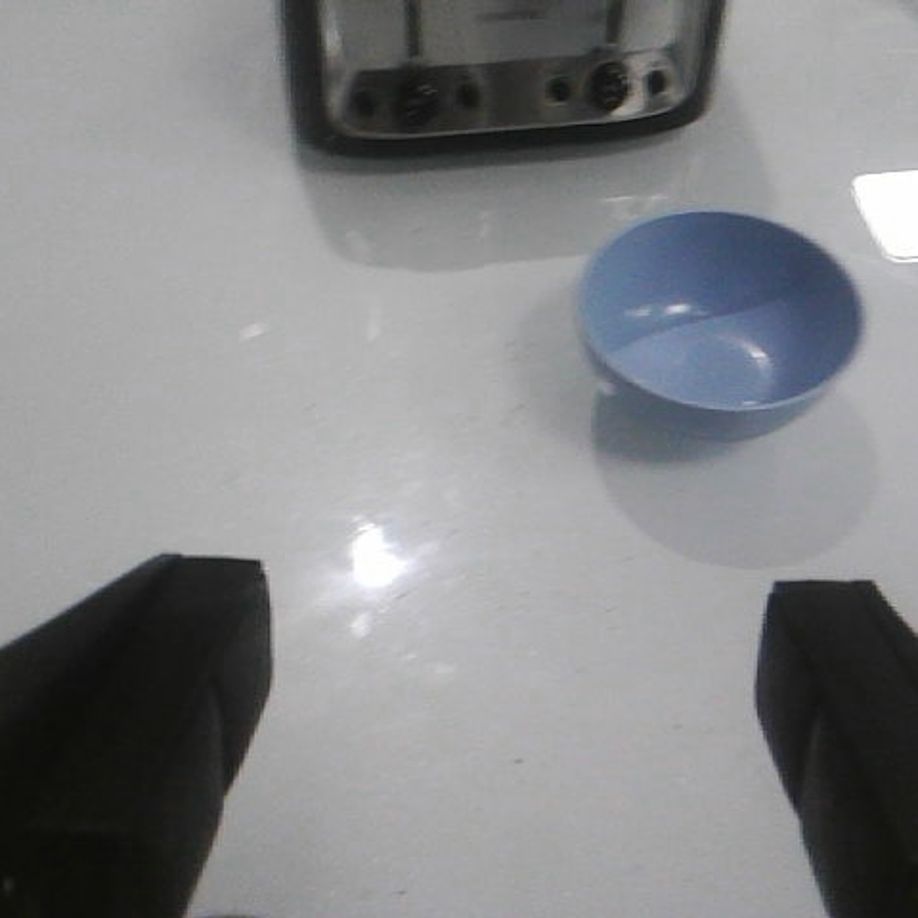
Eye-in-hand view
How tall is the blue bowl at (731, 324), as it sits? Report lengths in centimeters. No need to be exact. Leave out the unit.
6

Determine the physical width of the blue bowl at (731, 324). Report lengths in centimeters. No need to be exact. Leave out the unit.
13

